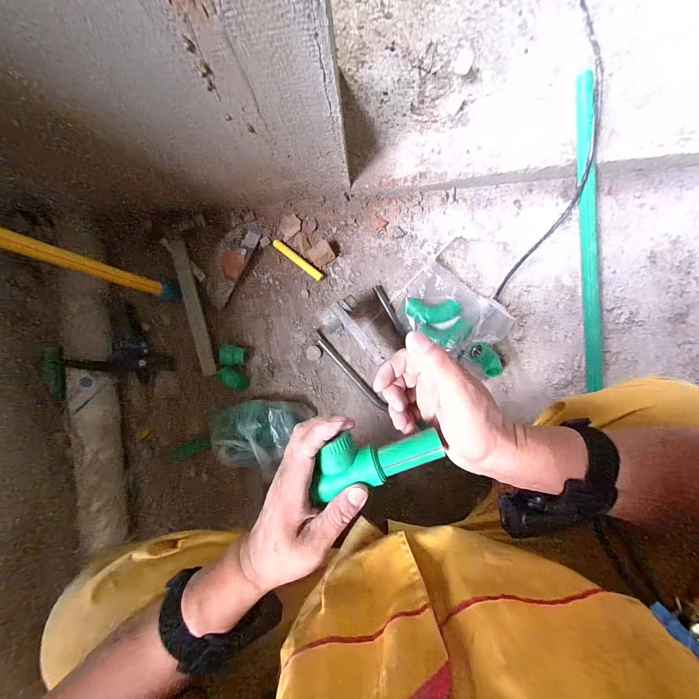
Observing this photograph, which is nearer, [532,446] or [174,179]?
[532,446]

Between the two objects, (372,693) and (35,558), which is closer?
(372,693)

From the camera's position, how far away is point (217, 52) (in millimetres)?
304

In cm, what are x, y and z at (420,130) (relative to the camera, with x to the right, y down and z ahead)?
(13.2, -40.6, 54.3)

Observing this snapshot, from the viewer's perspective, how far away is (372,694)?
0.171 m

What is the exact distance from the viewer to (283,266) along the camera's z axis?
0.618 meters

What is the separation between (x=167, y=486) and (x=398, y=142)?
86.0 cm

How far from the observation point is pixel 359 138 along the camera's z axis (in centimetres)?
54.9

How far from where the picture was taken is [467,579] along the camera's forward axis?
21.6 cm

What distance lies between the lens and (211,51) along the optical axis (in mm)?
302

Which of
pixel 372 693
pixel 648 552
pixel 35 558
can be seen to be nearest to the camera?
pixel 372 693

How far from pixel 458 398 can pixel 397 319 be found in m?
0.404

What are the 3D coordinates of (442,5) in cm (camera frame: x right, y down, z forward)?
(17.0, -62.9, 53.7)

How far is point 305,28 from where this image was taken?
11.29 inches

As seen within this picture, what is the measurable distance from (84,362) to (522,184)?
918 millimetres

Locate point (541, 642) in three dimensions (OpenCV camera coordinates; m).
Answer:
(0.107, 0.163, 0.163)

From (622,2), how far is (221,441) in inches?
42.52

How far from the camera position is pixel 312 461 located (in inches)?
9.39

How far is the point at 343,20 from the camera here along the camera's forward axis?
0.548 meters

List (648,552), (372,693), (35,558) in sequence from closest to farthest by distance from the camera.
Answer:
(372,693), (648,552), (35,558)

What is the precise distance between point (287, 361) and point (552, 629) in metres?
0.531

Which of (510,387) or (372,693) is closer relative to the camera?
(372,693)

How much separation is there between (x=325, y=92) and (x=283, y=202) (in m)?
0.251
